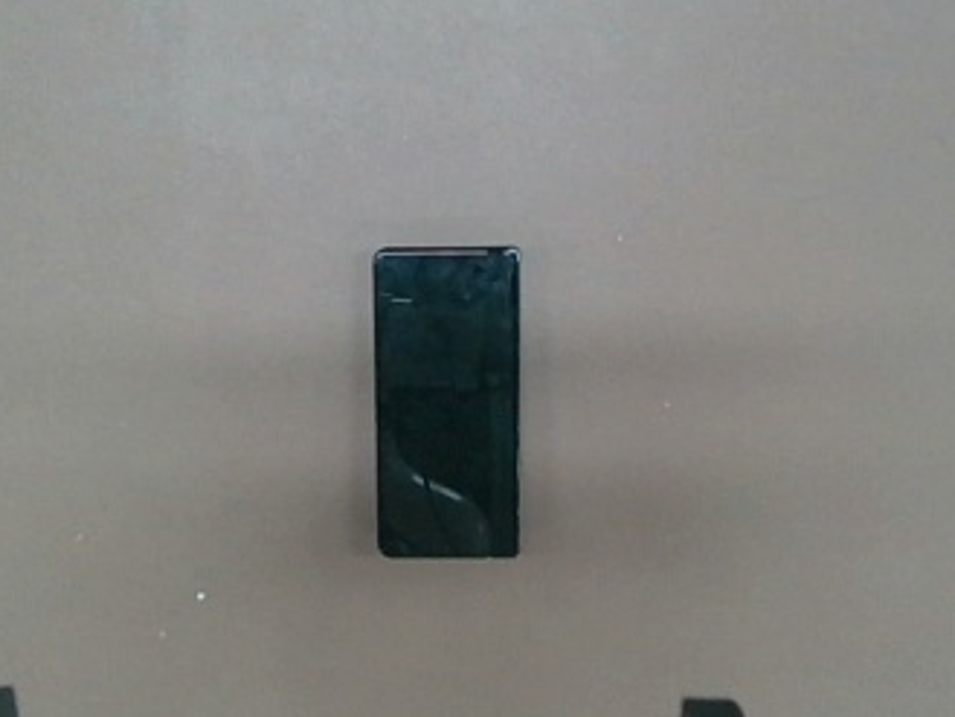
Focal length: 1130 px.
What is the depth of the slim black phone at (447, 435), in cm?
56.9
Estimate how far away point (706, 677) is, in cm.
58.8
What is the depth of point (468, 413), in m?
0.555
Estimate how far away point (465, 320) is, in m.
0.549
